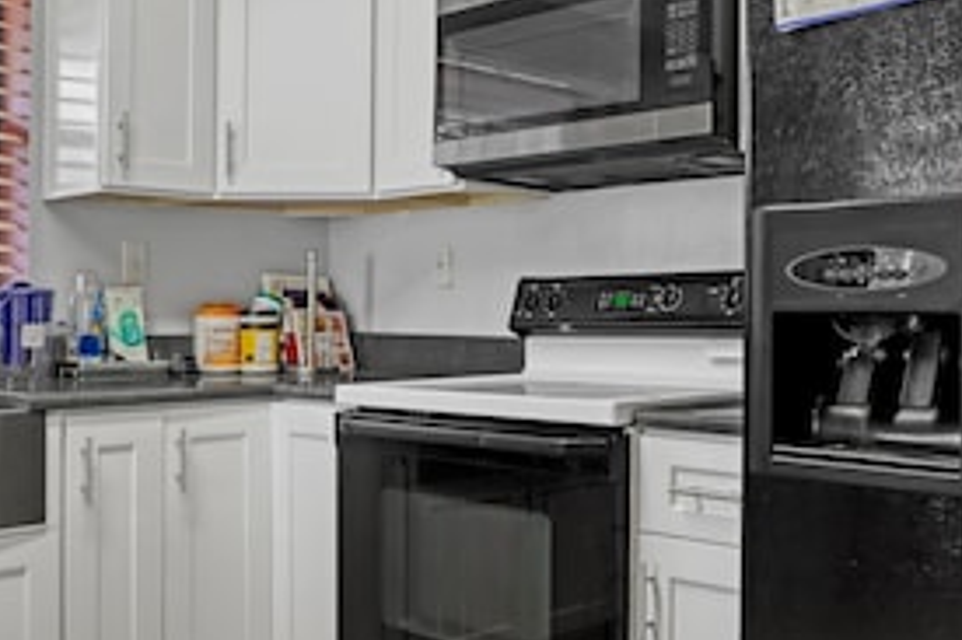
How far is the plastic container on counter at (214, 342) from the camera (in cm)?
341.2
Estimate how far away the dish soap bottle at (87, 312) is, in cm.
329.3
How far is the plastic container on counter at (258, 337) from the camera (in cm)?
340.0
